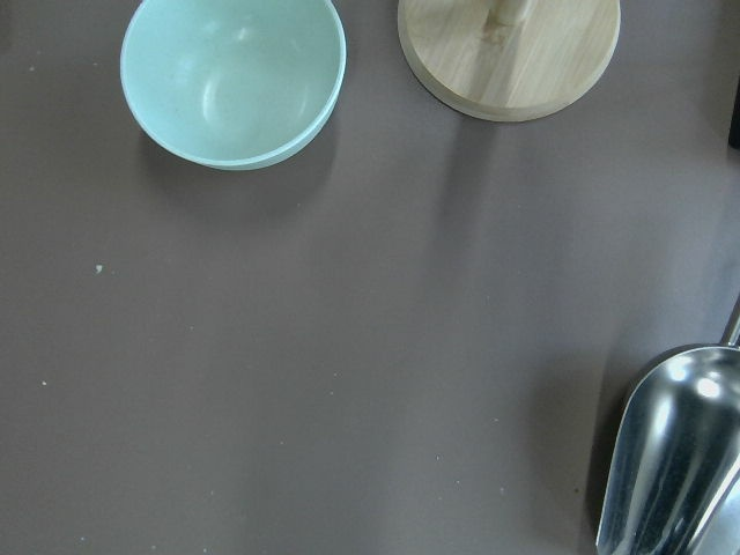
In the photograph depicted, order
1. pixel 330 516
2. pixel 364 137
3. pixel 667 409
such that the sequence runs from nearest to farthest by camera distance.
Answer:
pixel 667 409 → pixel 330 516 → pixel 364 137

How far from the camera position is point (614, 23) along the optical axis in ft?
1.173

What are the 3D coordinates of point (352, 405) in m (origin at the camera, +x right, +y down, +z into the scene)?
(-0.012, 0.083, 0.341)

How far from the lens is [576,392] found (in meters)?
0.336

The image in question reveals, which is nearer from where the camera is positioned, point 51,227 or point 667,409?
point 667,409

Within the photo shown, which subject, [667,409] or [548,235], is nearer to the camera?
[667,409]

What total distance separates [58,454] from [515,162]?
0.355 m

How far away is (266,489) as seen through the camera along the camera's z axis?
1.105ft

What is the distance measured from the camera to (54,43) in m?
0.383

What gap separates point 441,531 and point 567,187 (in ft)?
0.767

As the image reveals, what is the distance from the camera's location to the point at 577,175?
0.355 meters

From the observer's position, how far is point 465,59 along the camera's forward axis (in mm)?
357

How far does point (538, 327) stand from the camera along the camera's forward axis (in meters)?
0.343

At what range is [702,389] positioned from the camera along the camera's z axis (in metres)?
0.310

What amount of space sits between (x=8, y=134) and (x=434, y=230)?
0.306 m

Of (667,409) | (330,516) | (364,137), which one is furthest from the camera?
(364,137)

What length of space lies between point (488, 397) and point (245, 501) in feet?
0.546

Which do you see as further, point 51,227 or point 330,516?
point 51,227

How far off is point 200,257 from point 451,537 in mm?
240

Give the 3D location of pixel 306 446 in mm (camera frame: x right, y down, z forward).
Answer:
(-41, 109, 339)

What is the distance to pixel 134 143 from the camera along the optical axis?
371 millimetres

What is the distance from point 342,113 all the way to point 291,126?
0.038 m

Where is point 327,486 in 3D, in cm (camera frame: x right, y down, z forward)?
(-2.7, 13.2, 33.6)
